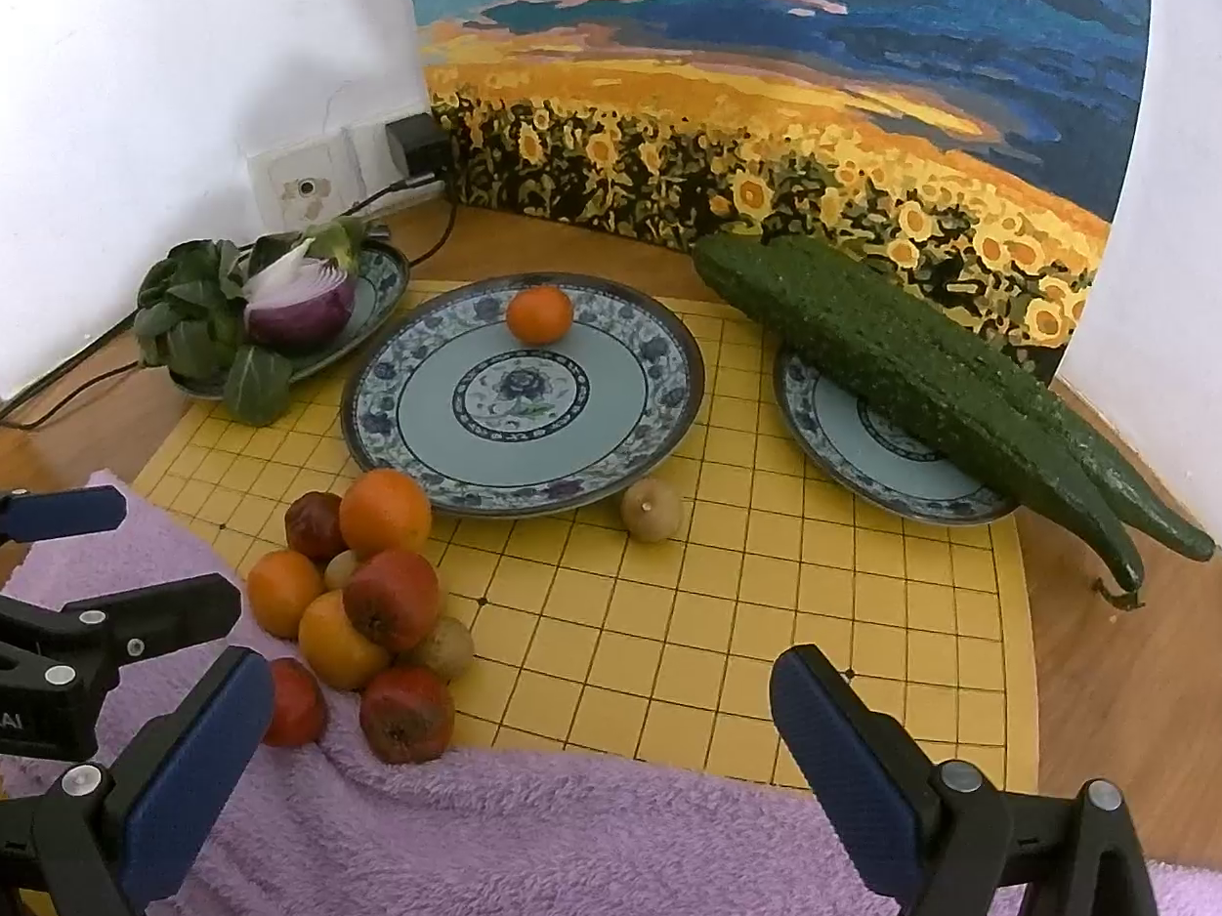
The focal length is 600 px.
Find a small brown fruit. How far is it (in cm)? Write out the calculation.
Pixel: (650, 510)
Edge pixels: (650, 478), (650, 542)
Size in pixels = 542 − 478 = 64 px
Physical size ≈ 2.5 cm
Depth = focal length × physical size ÷ size in pixels = 600 × 2.5 ÷ 64 = 23.4 cm
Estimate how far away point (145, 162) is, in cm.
36.8
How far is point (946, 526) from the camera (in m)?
0.219
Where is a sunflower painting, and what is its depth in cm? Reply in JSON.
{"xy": [769, 65], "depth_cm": 26.1}
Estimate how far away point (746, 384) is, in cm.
29.0
